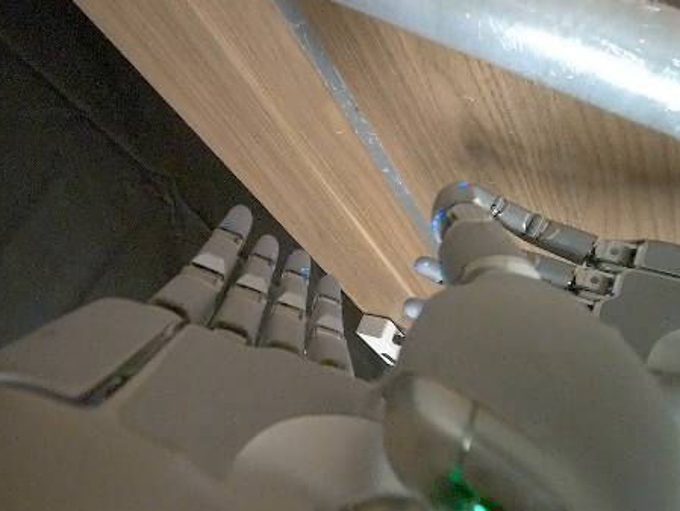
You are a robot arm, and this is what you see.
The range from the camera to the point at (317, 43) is 11 inches.
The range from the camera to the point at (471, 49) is 8 inches.
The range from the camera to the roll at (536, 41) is 7 inches.
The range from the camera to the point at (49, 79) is 14 inches.
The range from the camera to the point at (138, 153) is 17 inches.
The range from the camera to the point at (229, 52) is 13 inches.
